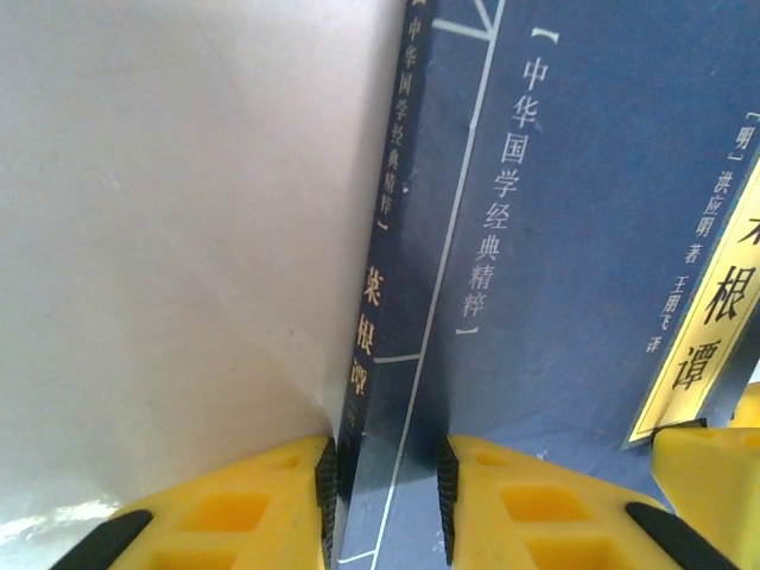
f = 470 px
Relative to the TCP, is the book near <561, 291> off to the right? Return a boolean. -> true
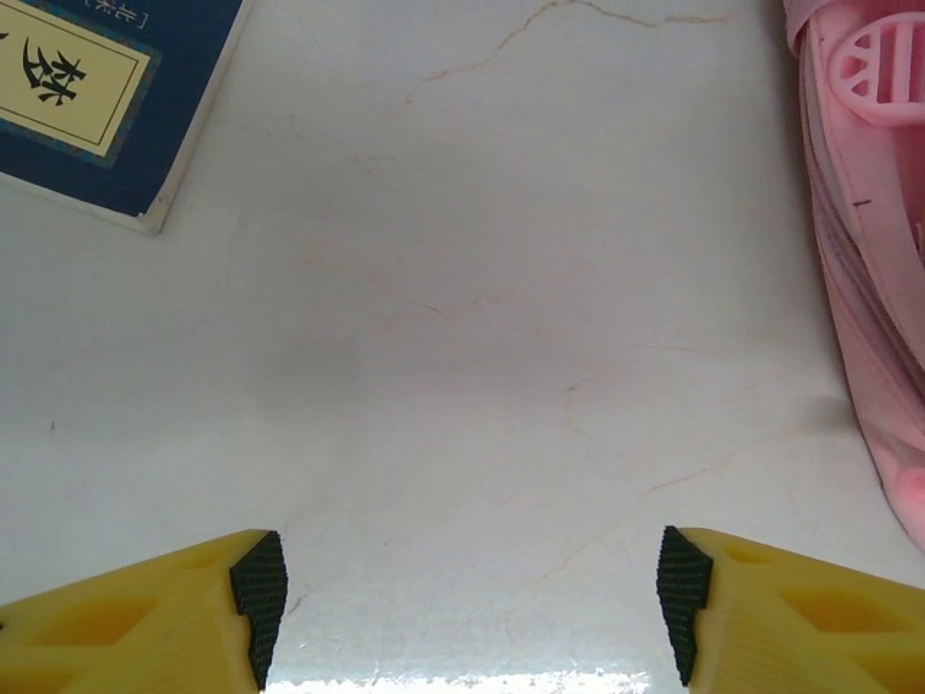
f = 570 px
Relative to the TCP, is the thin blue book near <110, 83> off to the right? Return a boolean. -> false
